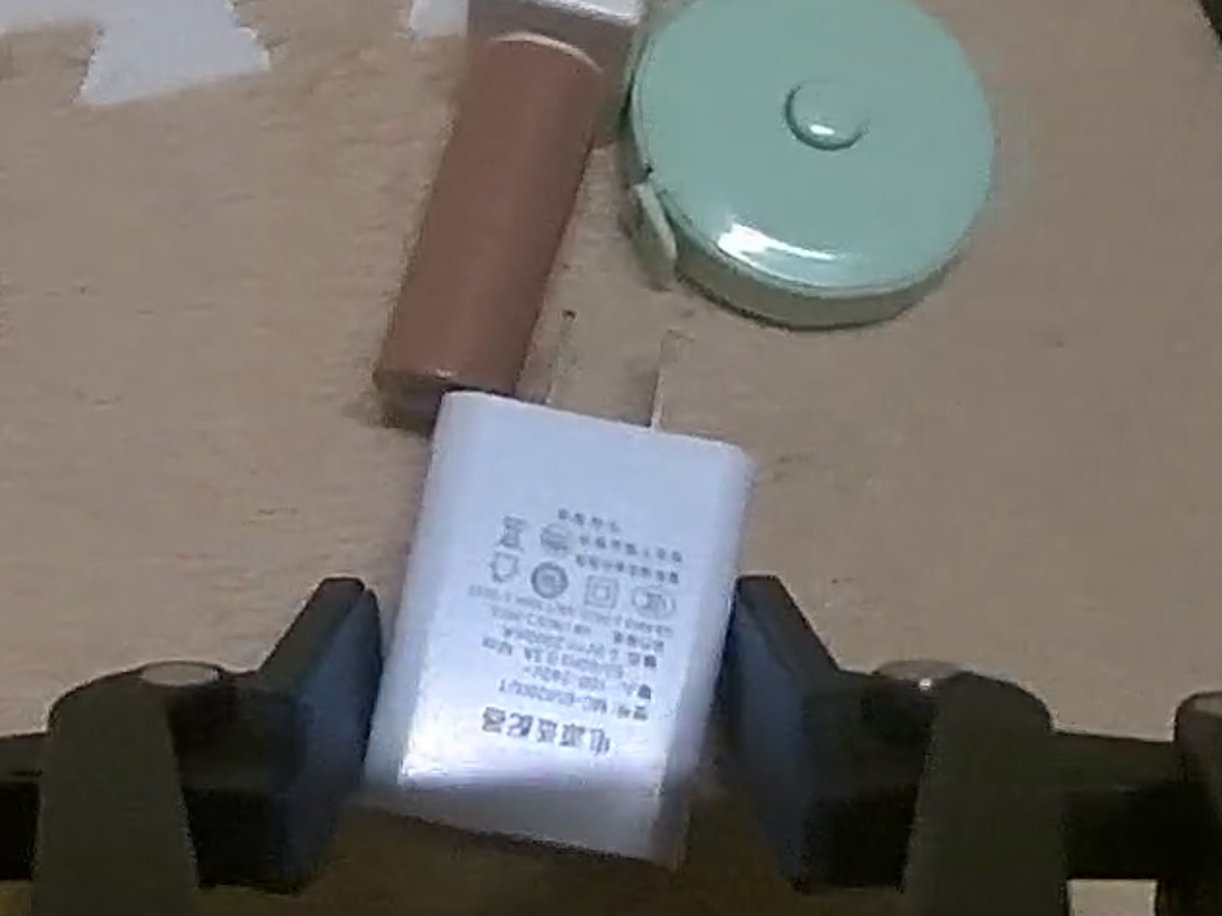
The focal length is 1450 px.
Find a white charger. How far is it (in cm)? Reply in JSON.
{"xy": [560, 624], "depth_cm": 14.2}
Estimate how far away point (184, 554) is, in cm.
17.3
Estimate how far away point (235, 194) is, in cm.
19.2
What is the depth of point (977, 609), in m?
0.177
